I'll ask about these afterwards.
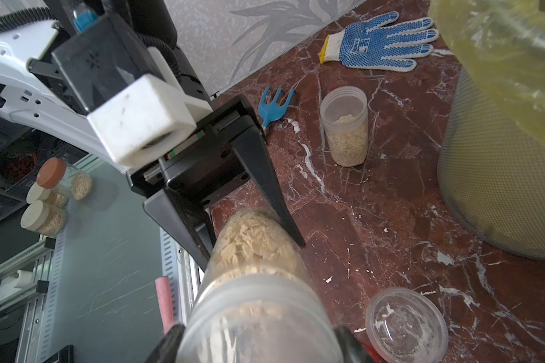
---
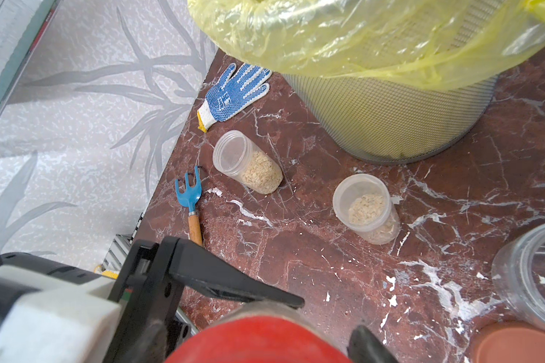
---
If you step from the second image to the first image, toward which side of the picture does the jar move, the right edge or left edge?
right edge
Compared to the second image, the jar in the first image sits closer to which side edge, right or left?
right
